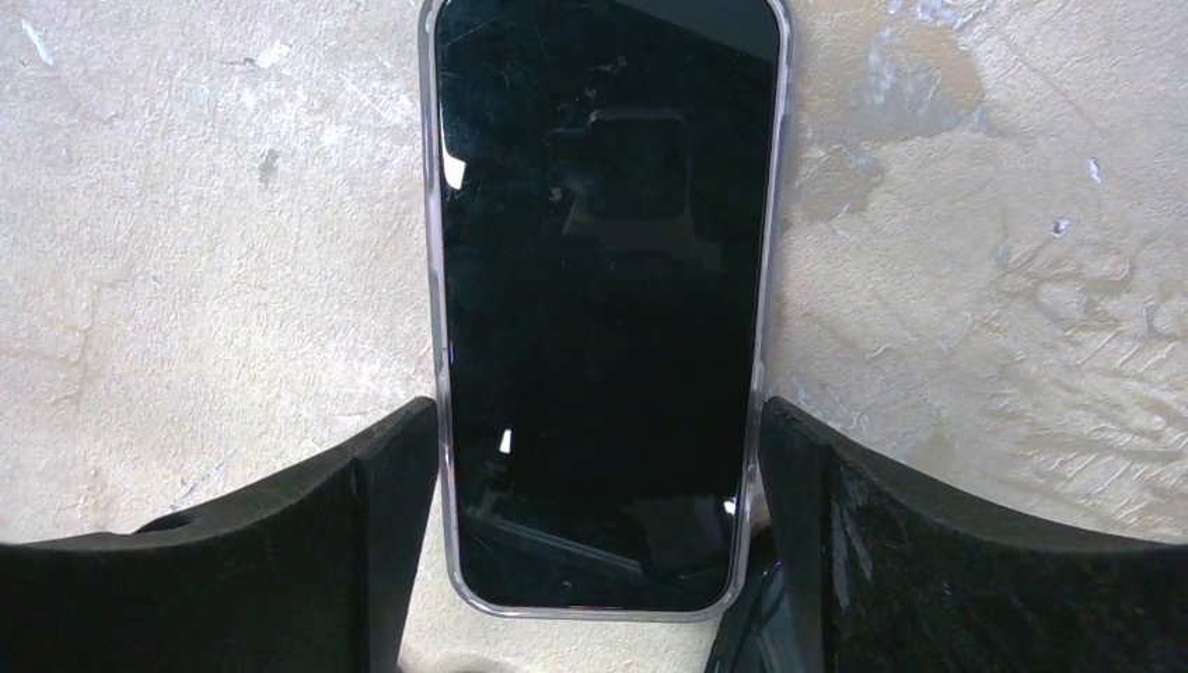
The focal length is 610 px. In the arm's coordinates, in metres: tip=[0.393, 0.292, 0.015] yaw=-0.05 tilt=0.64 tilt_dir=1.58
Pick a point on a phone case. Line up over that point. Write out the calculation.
Phone case: pixel (430, 119)
Going straight down, the gripper lands at: (598, 408)
Offset right in the image ≈ -0.035 m
Offset up in the image ≈ 0.066 m
Image right, in the arm's axes = (cos(yaw), sin(yaw)) = (cos(-0.05), sin(-0.05)) = (0.999, -0.050)
Image up, in the arm's axes = (-sin(yaw), cos(yaw)) = (0.050, 0.999)
Move = offset right × image right + offset up × image up = -0.035 × (0.999, -0.050) + 0.066 × (0.050, 0.999) = (-0.032, 0.068) m
Target = tip + move = (0.393, 0.292) + (-0.032, 0.068) = (0.361, 0.360) m
Length of the move = √((-0.032)² + 0.068²) = 0.075 m
Lined up to begin with (within 0.02 m)? 0.075 ≥ 0.02, so no
